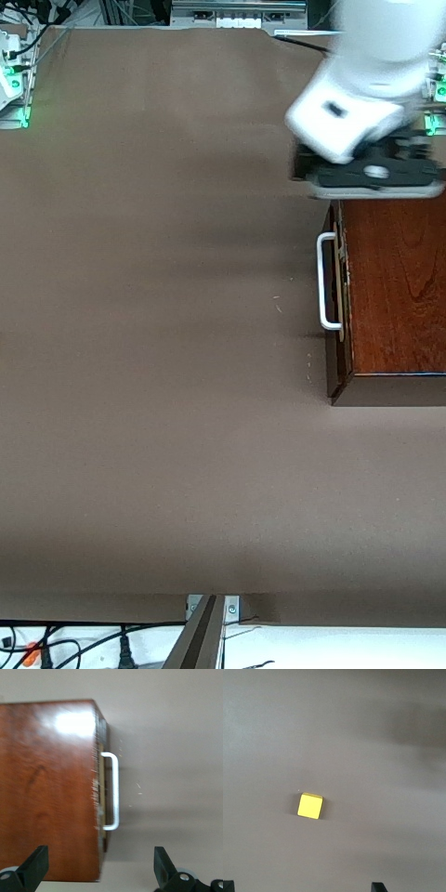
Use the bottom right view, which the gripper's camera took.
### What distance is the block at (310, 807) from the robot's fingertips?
I estimate 38 cm.

